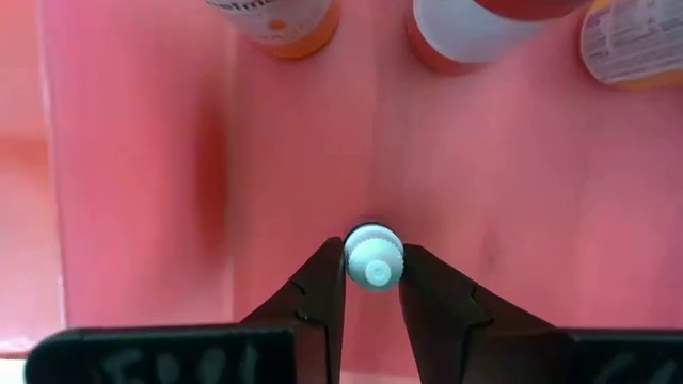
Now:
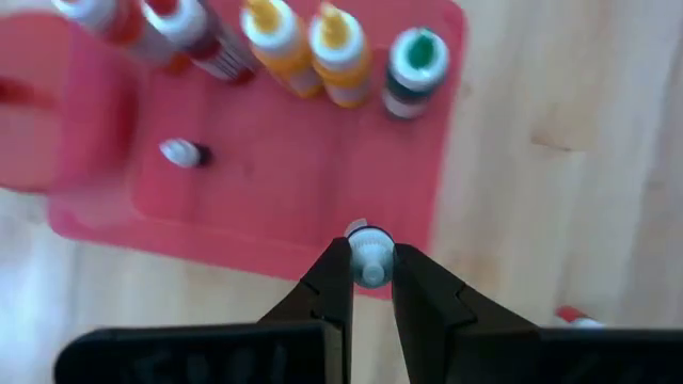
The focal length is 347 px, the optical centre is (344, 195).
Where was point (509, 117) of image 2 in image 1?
out of view
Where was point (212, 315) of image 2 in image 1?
out of view
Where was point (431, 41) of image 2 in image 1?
out of view
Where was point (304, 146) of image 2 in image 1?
[624, 194]
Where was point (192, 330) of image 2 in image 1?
on the gripper
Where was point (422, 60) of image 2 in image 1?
out of view
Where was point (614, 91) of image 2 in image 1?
out of view
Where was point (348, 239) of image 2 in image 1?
on the gripper
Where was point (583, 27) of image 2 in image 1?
out of view
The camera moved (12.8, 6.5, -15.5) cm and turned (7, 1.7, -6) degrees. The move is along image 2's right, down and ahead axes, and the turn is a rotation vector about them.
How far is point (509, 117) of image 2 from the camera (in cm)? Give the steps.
In image 1: out of view, so can't triangulate
Depth by eye ≈ 28.2 cm
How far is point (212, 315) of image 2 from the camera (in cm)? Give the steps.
In image 1: out of view, so can't triangulate
Depth by eye ≈ 29.7 cm
